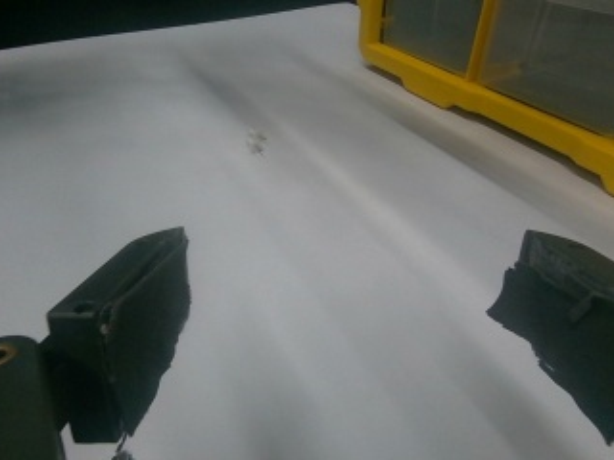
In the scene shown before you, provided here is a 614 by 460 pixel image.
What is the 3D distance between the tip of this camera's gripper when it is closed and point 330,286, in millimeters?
89

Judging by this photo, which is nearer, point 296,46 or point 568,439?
point 568,439

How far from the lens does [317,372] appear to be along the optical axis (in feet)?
0.540

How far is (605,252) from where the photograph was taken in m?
0.213

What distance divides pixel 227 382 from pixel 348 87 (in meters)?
0.302

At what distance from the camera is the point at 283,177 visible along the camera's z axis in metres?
0.272

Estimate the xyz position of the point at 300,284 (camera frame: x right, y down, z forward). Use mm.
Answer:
(-3, 26, 201)

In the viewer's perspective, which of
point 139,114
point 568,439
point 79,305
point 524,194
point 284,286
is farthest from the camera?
point 139,114

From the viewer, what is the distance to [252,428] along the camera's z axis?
0.148 metres

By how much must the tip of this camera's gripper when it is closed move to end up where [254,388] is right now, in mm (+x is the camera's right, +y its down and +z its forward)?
(-29, 54, 48)

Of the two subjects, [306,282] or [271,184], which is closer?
[306,282]

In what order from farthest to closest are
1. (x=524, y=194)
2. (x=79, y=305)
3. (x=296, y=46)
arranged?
(x=296, y=46) → (x=524, y=194) → (x=79, y=305)

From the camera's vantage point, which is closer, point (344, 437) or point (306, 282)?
point (344, 437)

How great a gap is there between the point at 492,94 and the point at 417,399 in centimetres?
24.6

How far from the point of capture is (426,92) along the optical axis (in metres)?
0.357

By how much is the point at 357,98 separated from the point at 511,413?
283 mm

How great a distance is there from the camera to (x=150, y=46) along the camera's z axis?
0.490m

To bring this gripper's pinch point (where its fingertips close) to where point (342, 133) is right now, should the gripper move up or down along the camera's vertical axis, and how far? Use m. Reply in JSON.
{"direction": "up", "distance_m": 0.080}

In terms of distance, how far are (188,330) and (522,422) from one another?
0.135 meters

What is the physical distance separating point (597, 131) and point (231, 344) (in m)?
0.254

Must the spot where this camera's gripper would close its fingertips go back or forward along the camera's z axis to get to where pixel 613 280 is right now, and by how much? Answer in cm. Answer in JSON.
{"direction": "back", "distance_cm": 4.1}

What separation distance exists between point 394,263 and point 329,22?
45.2 cm

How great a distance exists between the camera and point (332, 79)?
400 mm

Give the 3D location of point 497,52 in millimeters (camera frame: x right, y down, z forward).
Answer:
(139, -129, 301)

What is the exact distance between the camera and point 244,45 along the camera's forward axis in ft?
1.598

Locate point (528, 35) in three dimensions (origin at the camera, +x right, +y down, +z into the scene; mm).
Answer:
(148, -130, 276)

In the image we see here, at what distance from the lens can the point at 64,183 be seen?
0.274m
